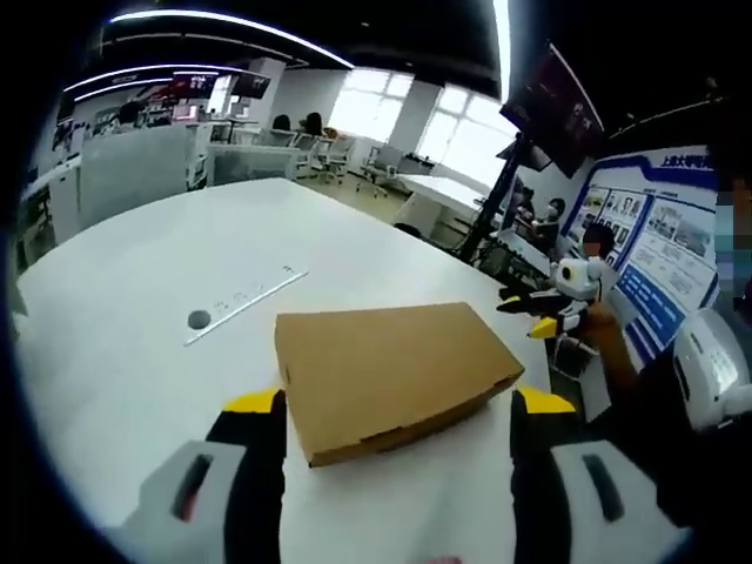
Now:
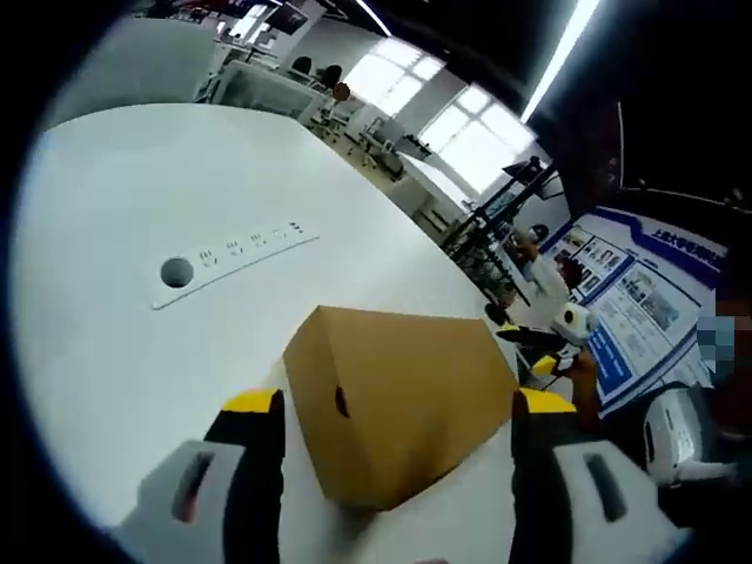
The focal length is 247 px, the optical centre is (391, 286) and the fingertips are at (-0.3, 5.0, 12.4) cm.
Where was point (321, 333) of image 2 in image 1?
[296, 334]
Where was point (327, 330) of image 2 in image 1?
[301, 331]
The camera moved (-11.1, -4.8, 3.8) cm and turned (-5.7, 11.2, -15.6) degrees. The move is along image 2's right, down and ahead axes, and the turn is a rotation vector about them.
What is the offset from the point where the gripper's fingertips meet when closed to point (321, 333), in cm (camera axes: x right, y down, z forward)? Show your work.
In image 1: (296, 334)
Lens distortion: too large to triangulate
Depth ≈ 17.7 cm
Right of the camera ≈ -5.3 cm
Down from the camera ≈ 3.4 cm
Offset = (right, down, depth) - fingertips = (-5.3, 3.4, 17.7) - (-0.3, 5.0, 12.4) = (-5.0, -1.6, 5.3) cm
Between the fingers? no
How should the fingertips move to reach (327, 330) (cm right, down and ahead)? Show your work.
In image 1: (301, 331)
Lens distortion: too large to triangulate
Depth ≈ 17.5 cm
Right of the camera ≈ -4.7 cm
Down from the camera ≈ 3.2 cm
Offset = (right, down, depth) - fingertips = (-4.7, 3.2, 17.5) - (-0.3, 5.0, 12.4) = (-4.4, -1.8, 5.1) cm
Between the fingers? no
